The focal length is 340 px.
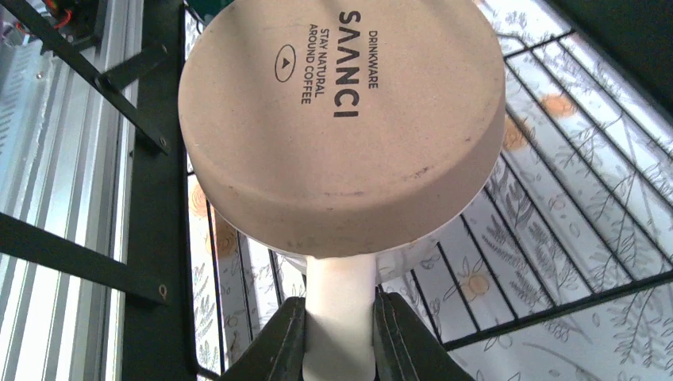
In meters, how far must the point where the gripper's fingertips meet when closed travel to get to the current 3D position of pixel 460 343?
0.105

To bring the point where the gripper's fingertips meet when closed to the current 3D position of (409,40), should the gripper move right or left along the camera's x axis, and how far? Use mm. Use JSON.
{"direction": "right", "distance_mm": 18}

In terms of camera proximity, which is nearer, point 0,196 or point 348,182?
point 348,182

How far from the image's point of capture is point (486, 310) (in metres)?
0.176

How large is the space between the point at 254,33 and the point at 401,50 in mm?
45

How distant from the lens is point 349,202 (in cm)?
7.4

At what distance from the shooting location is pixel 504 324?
171 mm

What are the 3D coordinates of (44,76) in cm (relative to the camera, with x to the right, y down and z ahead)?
(-32.6, -13.0, 37.4)

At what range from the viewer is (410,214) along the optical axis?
7.8 cm

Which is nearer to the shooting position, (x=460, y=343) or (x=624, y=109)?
(x=460, y=343)

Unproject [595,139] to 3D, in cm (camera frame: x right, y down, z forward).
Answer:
(15.7, -3.3, 20.6)

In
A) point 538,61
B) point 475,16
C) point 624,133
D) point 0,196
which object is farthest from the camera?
point 0,196

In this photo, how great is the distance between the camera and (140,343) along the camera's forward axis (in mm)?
143

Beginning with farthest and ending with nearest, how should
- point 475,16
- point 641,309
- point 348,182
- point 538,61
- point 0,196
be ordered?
point 0,196 > point 538,61 > point 641,309 > point 475,16 > point 348,182

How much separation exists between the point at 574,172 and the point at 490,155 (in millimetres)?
152

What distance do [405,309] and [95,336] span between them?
24.1 centimetres

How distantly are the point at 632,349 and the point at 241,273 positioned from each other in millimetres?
206

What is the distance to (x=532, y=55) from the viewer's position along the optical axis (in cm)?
24.5

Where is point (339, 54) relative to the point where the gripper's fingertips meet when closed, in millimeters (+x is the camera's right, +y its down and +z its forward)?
(-2, -73, 0)

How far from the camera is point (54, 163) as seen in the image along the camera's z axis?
303mm

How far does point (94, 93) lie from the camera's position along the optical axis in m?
0.342

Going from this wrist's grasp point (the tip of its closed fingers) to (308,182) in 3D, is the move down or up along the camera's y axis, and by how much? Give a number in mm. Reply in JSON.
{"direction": "up", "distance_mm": 36}

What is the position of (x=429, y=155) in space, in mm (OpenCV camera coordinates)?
(21, -9, 77)

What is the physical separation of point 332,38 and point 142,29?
0.212 meters

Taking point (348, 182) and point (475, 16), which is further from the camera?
point (475, 16)

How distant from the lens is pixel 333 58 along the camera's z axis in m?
0.095

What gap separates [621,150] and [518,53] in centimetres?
9.8
